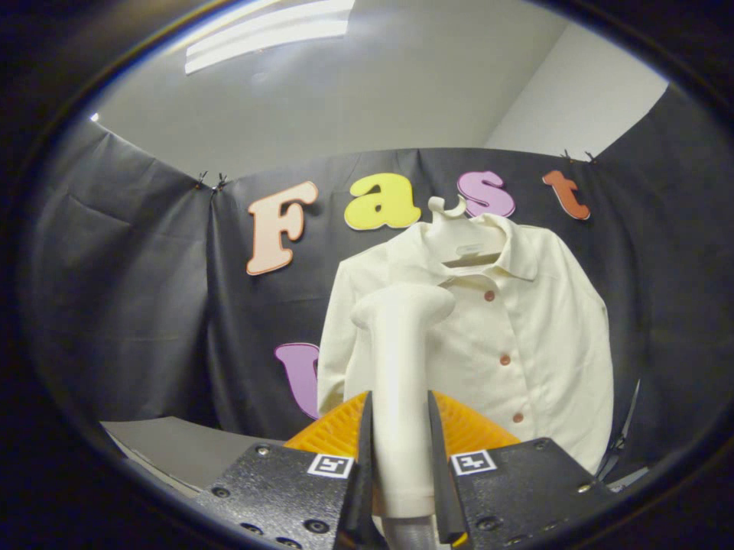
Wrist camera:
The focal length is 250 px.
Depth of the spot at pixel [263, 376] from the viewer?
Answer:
63.4 centimeters
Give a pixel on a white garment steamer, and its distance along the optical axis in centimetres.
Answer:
[398, 367], 13.0 centimeters
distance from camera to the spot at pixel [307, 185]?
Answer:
78.6 centimeters
